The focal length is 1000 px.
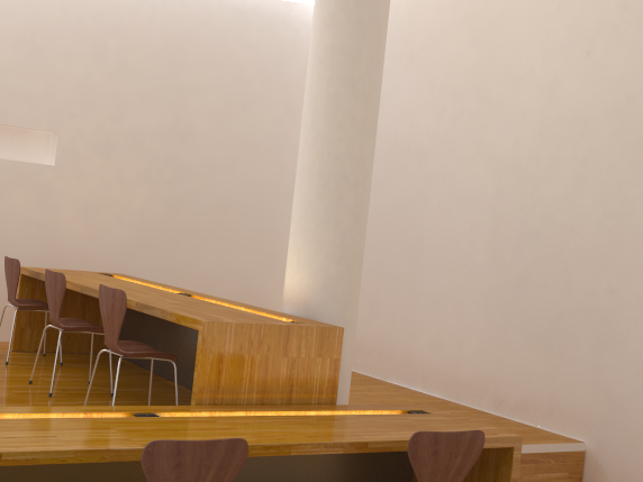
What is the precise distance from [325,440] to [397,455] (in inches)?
46.0

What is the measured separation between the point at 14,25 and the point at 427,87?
3169mm

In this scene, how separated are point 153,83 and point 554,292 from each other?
12.6ft

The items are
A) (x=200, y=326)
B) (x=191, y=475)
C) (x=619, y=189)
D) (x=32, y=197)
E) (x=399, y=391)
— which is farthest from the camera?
(x=32, y=197)

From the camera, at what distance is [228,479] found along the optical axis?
3492mm

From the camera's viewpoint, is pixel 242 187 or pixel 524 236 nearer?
pixel 524 236

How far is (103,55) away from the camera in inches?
314

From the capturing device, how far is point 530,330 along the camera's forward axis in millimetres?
6347

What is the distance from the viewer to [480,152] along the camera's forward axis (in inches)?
272

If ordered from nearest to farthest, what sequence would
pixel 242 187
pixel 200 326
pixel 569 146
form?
pixel 200 326, pixel 569 146, pixel 242 187

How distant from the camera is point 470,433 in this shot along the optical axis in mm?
4068

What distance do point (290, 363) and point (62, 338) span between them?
10.3ft

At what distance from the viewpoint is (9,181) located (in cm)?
767

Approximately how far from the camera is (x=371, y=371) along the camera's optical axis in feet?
25.7

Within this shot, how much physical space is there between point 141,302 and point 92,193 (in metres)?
2.99

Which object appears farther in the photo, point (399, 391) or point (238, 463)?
point (399, 391)

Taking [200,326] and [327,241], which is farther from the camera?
[327,241]

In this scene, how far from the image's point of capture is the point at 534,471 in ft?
18.5

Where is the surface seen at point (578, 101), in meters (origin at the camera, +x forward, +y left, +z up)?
(6.15, -1.60, 0.87)

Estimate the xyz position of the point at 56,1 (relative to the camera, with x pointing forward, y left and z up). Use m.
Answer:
(7.77, 2.05, 1.86)

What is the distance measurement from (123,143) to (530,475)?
4.29 m

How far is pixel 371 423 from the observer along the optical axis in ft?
14.9

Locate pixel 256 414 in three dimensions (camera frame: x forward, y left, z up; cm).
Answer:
(454, 29, -78)
